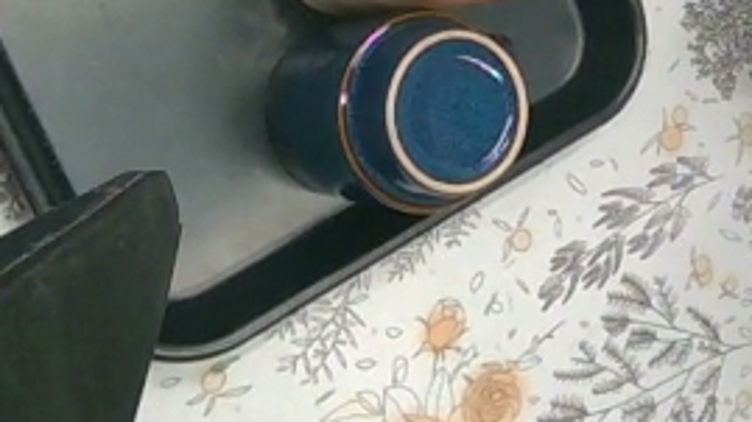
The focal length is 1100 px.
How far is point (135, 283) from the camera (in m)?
0.135
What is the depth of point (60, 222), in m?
0.121
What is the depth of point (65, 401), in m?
0.113
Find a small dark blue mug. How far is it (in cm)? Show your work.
Location: (398, 113)
Endpoints: (398, 18), (398, 211)
Span in pixels = 211 - 18 = 193 px
True span ≈ 5.9 cm
Distance from the camera = focal length × true span / span in pixels = 1100 × 5.9 / 193 = 33.6 cm
